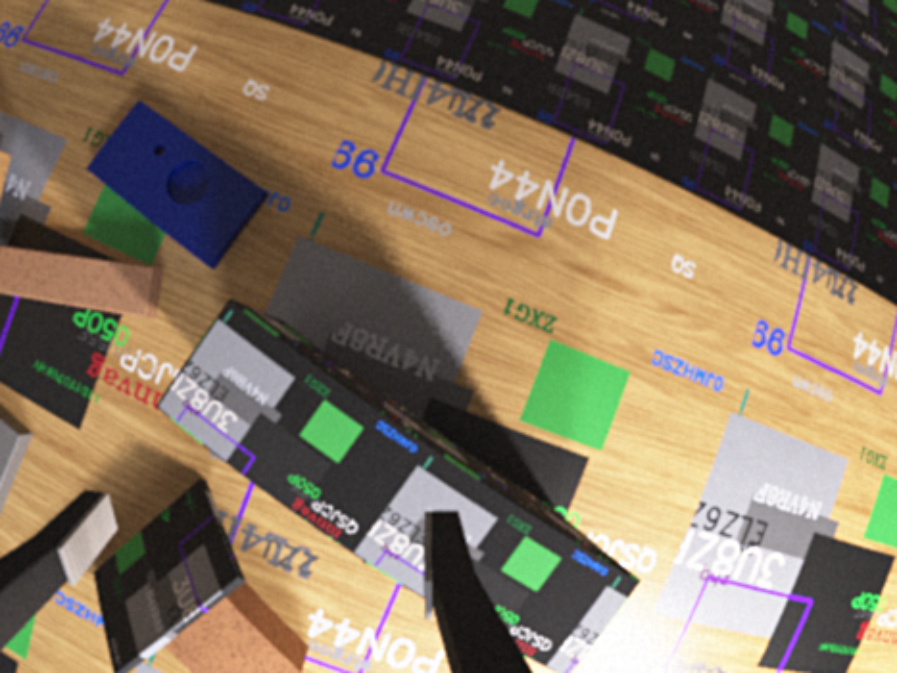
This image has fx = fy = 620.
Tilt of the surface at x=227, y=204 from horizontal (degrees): 0
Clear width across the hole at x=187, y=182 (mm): 25
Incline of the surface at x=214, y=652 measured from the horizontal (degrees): 0
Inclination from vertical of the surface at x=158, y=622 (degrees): 43
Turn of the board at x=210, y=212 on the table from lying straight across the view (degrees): 35
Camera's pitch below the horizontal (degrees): 84
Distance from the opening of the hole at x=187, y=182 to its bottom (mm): 7
